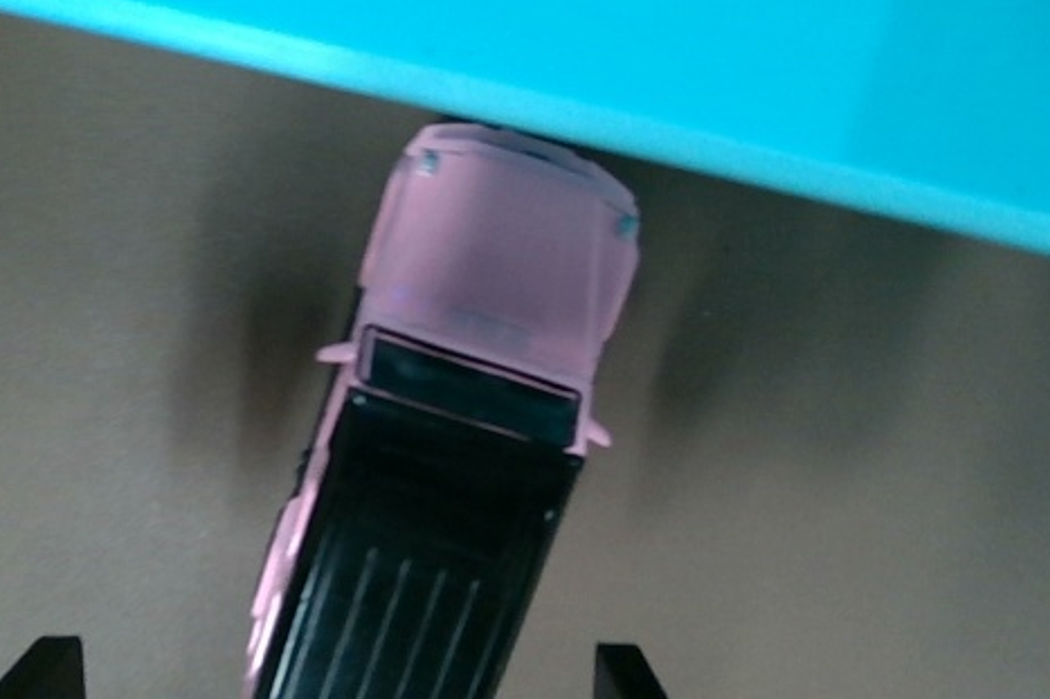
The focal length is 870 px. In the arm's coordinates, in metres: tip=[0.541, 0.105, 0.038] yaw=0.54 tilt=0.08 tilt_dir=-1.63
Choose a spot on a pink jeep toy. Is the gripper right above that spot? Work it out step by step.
Pink jeep toy: pixel (455, 434)
Where the gripper would land: (344, 660)
Gap right in the image ≈ 0.020 m
Gap up in the image ≈ 0.047 m
Image right, in the arm's axes = (cos(yaw), sin(yaw)) = (cos(0.54), sin(0.54)) = (0.858, 0.514)
Image up, in the arm's axes = (-sin(yaw), cos(yaw)) = (-0.514, 0.858)
Move = gap right × image right + gap up × image up = 0.020 × (0.858, 0.514) + 0.047 × (-0.514, 0.858) = (-0.007, 0.051) m
New position = tip + move = (0.541, 0.105) + (-0.007, 0.051) = (0.534, 0.156) m
Length of the move = √((-0.007)² + 0.051²) = 0.051 m
Lined up (within 0.02 m)? 0.051 ≥ 0.02, so no
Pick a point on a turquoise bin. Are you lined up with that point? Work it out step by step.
Turquoise bin: pixel (851, 3)
Where the gripper would land: (344, 660)
Gap right in the image ≈ 0.106 m
Gap up in the image ≈ 0.125 m
Image right, in the arm's axes = (cos(yaw), sin(yaw)) = (cos(0.54), sin(0.54)) = (0.858, 0.514)
Image up, in the arm's axes = (-sin(yaw), cos(yaw)) = (-0.514, 0.858)
Move = gap right × image right + gap up × image up = 0.106 × (0.858, 0.514) + 0.125 × (-0.514, 0.858) = (0.027, 0.162) m
New position = tip + move = (0.541, 0.105) + (0.027, 0.162) = (0.568, 0.267) m
Length of the move = √(0.027² + 0.162²) = 0.164 m
Lined up (within 0.02 m)? 0.164 ≥ 0.02, so no
